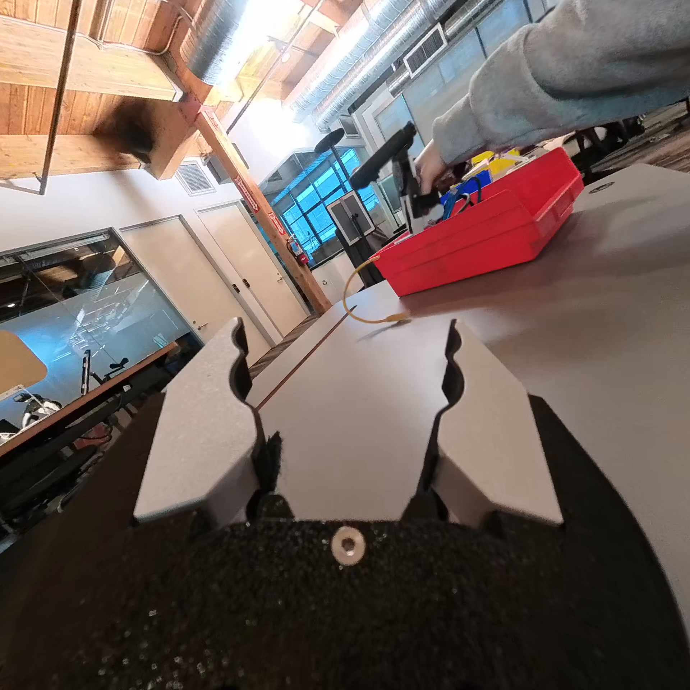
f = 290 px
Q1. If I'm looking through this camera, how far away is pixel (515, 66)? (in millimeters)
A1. About 327 mm

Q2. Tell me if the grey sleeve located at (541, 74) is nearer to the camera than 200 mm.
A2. No

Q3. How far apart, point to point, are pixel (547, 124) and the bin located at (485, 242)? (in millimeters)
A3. About 145 mm

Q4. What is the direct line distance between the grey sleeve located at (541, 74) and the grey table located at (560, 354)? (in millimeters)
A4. About 322 mm

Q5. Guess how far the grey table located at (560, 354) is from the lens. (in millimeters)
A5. About 220 mm

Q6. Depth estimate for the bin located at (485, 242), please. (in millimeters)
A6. About 415 mm

